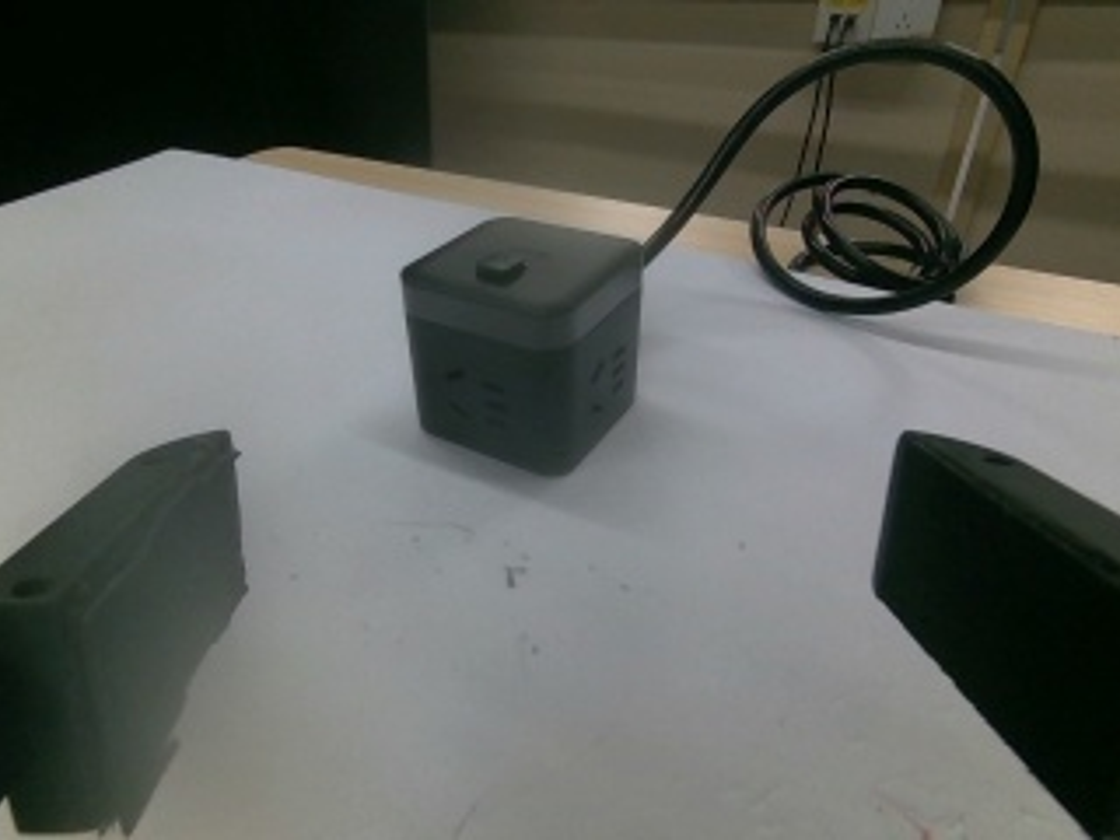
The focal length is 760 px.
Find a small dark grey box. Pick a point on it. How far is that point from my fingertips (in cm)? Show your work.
Where the fingertips would meet: at (549, 463), depth ≈ 11.2 cm
Small dark grey box: at (523, 295), depth ≈ 21.1 cm
Forward = object depth - fingertip depth = 21.1 - 11.2 = 9.9 cm
Right of the fingertips ≈ 0.1 cm
Down from the fingertips ≈ -4.1 cm
Total distance = √(forward² + right² + down²) = √(9.9² + 0.1² + (-4.1)²) = 10.7 cm
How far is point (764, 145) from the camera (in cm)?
134.9
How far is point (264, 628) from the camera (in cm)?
19.3
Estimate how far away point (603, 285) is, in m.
0.22
